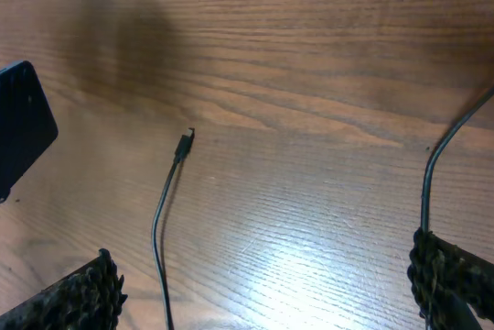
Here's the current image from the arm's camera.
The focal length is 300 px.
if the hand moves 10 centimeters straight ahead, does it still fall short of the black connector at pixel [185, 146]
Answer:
yes
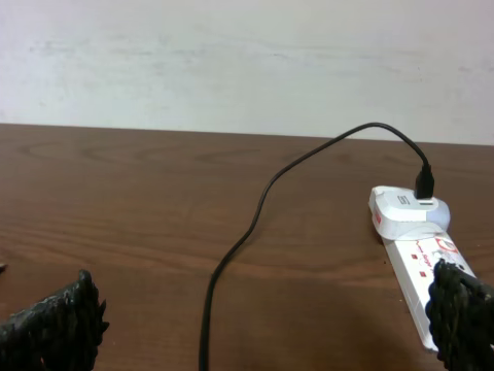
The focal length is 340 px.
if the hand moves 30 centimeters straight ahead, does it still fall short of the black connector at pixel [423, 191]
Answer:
no
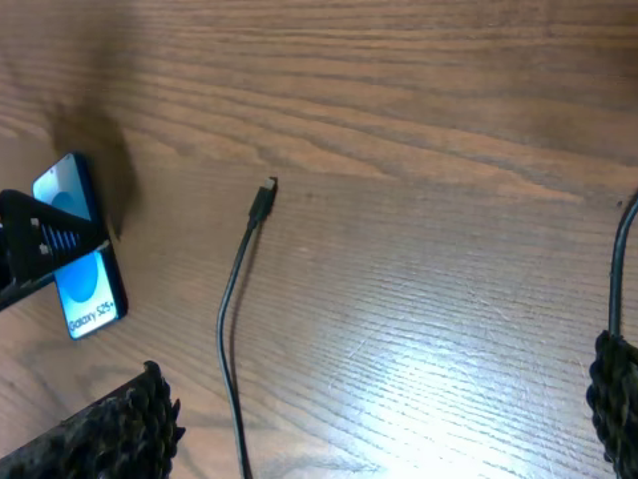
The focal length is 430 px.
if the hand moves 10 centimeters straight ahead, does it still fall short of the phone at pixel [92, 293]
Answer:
yes
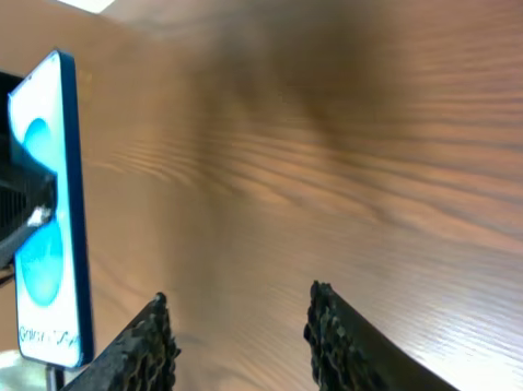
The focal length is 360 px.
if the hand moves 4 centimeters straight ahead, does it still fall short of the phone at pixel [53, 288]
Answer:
yes
